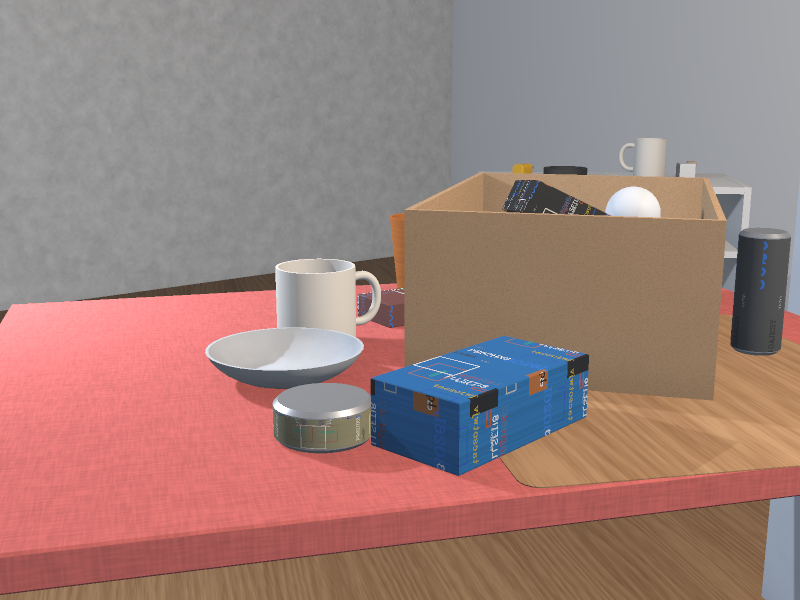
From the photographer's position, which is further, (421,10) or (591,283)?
(421,10)

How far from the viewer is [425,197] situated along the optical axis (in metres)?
5.164

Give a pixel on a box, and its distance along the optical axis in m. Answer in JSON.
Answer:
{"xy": [478, 402], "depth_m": 0.729}

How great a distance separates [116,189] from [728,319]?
11.084ft

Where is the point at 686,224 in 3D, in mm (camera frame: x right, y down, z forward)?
(261, -69, 869)

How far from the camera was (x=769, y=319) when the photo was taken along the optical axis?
3.376 feet

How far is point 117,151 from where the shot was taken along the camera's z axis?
408.7 centimetres

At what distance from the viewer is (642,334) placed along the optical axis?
0.901m

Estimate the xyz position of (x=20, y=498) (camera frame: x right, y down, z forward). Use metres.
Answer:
(-0.275, 0.144, 0.691)

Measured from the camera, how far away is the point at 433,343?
3.143 feet

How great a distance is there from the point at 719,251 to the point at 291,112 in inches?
152.96

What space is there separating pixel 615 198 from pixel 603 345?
31.6cm

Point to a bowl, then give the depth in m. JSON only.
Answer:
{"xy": [284, 355], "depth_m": 1.019}

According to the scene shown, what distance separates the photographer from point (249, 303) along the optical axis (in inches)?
50.97

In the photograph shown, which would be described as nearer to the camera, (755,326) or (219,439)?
(219,439)

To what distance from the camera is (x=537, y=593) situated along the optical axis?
5.742 feet

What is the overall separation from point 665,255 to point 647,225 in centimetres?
3.2

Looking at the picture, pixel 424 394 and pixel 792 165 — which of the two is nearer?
pixel 424 394

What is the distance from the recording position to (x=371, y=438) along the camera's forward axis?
0.786 m
